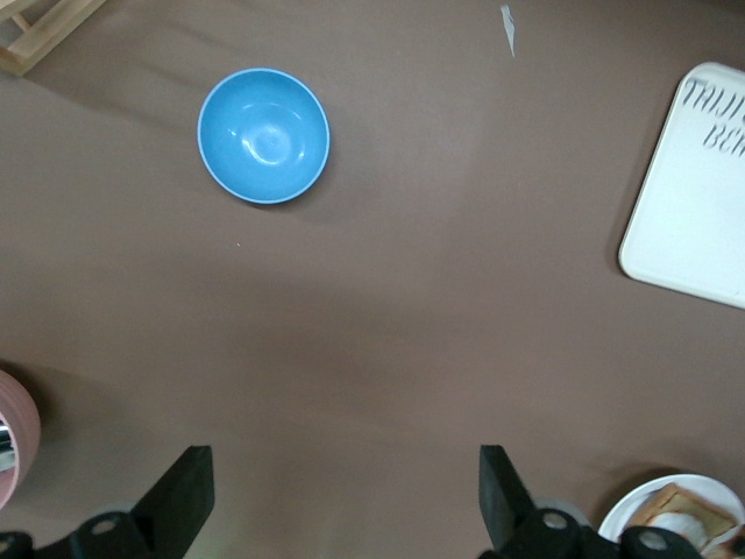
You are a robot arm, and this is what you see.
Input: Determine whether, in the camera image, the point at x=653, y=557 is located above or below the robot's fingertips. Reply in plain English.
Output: The point at x=653, y=557 appears below the robot's fingertips in the camera image.
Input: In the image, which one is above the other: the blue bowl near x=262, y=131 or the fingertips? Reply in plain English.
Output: In the image, the blue bowl near x=262, y=131 is above the fingertips.
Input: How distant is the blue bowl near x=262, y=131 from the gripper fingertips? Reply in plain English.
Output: The separation between the fingertips and the blue bowl near x=262, y=131 measures 42.5 cm.
